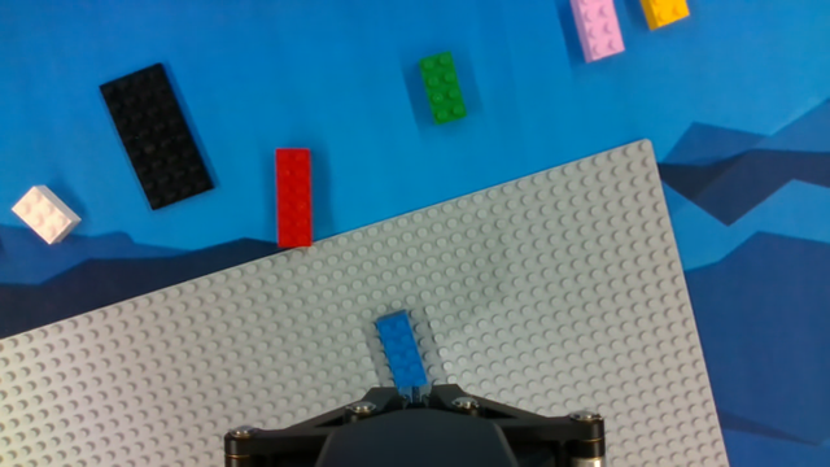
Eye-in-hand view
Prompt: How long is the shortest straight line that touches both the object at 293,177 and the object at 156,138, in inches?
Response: Roughly 1.3 in

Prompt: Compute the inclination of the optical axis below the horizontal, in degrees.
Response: Roughly 82 degrees

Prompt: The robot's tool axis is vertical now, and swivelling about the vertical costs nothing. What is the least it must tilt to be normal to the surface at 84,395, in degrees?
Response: Roughly 2 degrees

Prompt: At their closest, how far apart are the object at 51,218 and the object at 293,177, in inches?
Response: Roughly 3.8 in

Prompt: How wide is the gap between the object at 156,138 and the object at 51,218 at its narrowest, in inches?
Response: Roughly 1.4 in

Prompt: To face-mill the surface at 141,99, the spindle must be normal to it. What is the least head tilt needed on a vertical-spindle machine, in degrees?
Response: Roughly 1 degree

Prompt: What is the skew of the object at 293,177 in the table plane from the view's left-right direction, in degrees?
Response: Roughly 90 degrees

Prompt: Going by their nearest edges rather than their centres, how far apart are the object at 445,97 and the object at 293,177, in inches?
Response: Roughly 2.4 in

